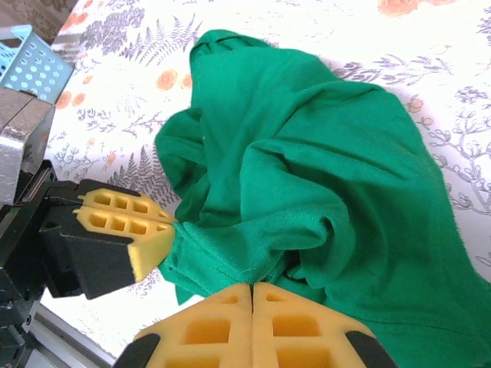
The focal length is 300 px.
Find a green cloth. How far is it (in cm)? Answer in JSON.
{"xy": [302, 172], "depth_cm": 19.6}
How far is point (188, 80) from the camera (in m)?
0.39
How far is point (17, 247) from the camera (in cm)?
14.7
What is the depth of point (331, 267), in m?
0.16
